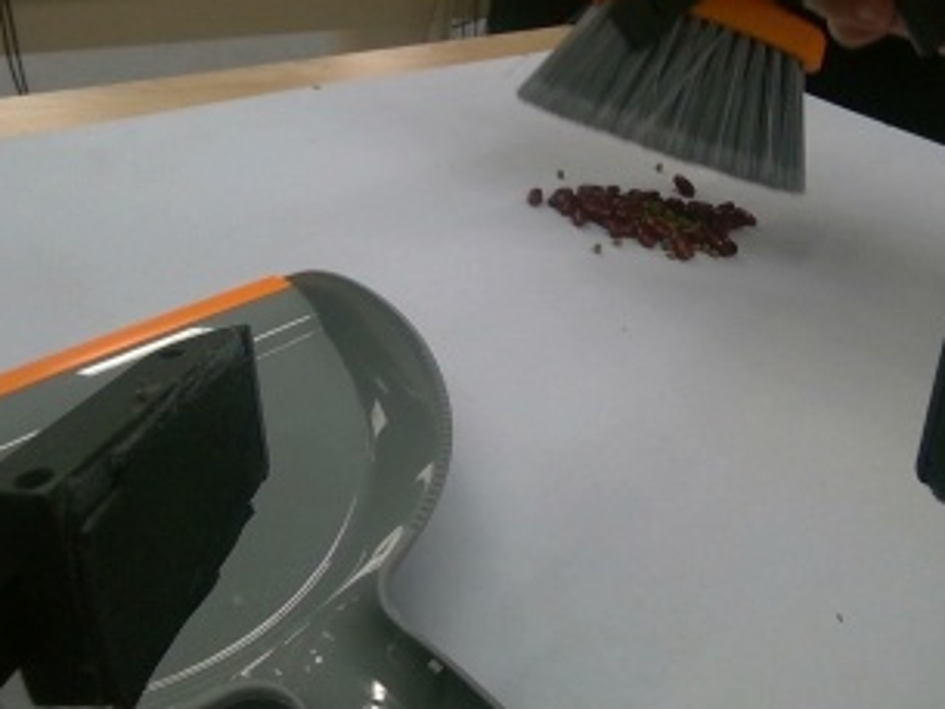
Operator: Could you tell me whether the raised bristles would fit into a gap 10 centimetres wide?
Robot: Yes
Operator: Which of the raised bristles and the beans is the camera farther from?
Robot: beans
Operator: How long is the raised bristles, as best you can tell? Report lengths in cm. Digits only.
Robot: 11.8
